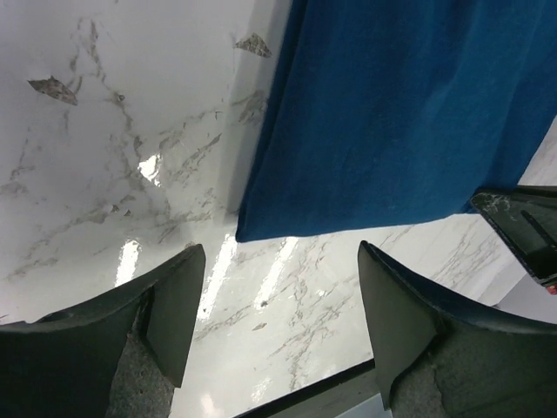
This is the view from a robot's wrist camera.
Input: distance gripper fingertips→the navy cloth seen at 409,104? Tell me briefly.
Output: 9.7 centimeters from the fingertips.
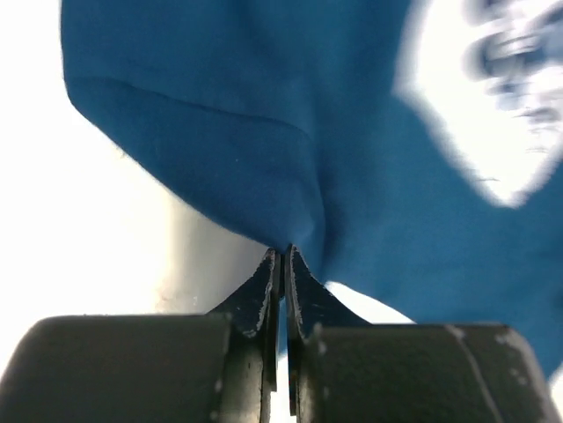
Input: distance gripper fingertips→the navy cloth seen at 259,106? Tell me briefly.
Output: 8.5 centimeters from the fingertips.
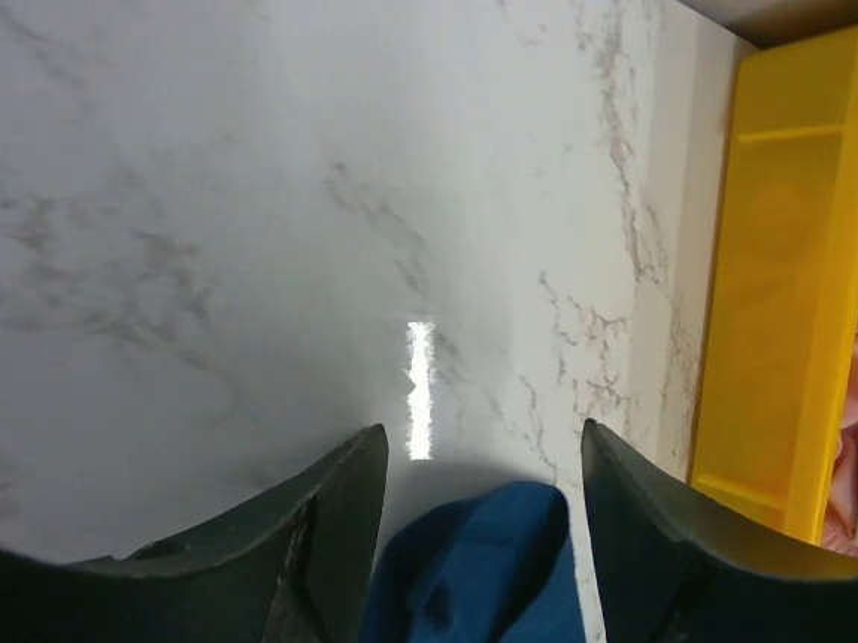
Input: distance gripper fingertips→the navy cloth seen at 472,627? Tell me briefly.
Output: 7.3 centimeters from the fingertips.
